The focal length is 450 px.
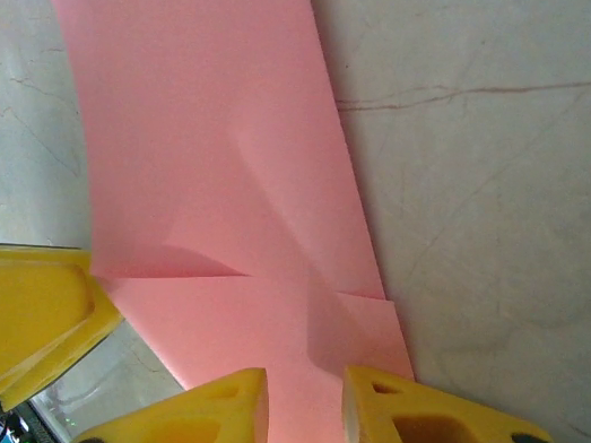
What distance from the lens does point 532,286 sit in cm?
6.1

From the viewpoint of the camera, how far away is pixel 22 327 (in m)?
0.107

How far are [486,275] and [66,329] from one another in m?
0.102

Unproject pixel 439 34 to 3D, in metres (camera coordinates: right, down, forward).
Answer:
(0.020, -0.025, 0.060)

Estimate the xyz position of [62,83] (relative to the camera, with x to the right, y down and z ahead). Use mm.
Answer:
(-76, -45, 145)

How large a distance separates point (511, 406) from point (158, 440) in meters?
0.056

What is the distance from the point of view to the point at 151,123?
0.112m

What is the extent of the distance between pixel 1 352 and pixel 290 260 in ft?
0.237

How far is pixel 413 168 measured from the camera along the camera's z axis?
0.225 feet

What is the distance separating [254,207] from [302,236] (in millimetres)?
14

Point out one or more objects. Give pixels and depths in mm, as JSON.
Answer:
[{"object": "paper", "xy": [215, 177], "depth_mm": 101}]

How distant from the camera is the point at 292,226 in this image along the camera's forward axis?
0.293 feet

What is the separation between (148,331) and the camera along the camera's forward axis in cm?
13.8

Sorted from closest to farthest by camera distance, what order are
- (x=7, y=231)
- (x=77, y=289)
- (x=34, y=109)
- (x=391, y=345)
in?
(x=391, y=345) < (x=77, y=289) < (x=34, y=109) < (x=7, y=231)

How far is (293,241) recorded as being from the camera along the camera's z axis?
0.090m

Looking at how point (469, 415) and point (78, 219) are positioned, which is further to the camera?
point (78, 219)

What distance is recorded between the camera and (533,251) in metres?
0.060

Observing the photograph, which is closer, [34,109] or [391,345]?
[391,345]
